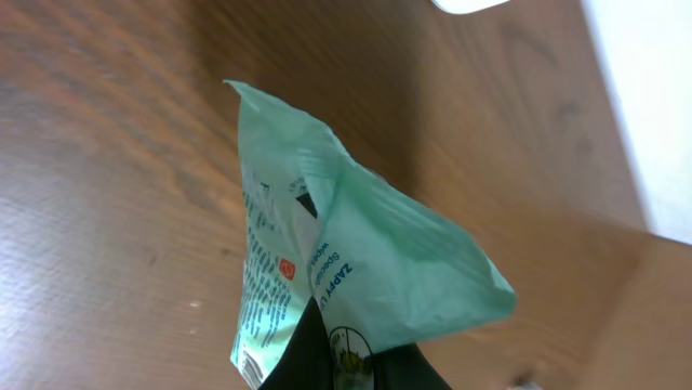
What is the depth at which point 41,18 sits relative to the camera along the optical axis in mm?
139

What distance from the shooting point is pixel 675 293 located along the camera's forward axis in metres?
0.68

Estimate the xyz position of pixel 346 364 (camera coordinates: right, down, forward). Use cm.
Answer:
(0.1, 3.3, 6.8)

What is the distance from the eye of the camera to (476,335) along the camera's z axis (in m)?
0.41

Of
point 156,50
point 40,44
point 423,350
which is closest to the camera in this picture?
point 40,44

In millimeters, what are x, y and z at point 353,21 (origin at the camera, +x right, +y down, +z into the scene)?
(6, -106, 215)

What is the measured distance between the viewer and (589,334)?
26.48 inches

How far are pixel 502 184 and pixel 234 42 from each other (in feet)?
0.95

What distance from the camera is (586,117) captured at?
419mm

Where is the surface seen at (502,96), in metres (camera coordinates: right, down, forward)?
(0.145, -0.087, 0.317)

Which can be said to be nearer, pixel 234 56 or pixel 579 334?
pixel 234 56

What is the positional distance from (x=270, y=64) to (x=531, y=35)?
255mm

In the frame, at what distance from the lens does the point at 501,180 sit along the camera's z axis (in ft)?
1.16

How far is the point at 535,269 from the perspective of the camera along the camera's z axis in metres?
0.46

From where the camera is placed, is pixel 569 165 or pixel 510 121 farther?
pixel 569 165

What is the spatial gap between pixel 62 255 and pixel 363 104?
0.610ft

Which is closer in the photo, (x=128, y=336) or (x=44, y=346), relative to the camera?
(x=44, y=346)

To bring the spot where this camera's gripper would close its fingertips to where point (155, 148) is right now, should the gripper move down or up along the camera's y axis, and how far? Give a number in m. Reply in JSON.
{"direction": "up", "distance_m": 0.057}

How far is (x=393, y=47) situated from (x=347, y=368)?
21.8 cm

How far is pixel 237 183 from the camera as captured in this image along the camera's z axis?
0.662 ft

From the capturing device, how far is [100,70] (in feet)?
0.50

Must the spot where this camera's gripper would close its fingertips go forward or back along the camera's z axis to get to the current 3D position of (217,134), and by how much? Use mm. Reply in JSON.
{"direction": "forward", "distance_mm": 94}

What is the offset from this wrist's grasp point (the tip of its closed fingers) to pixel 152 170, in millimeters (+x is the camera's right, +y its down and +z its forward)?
(-95, -46, 81)

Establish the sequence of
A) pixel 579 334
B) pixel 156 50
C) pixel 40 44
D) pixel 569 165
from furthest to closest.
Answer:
pixel 579 334 > pixel 569 165 > pixel 156 50 > pixel 40 44

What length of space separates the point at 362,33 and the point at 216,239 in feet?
0.51

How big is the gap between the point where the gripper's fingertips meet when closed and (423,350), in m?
0.30
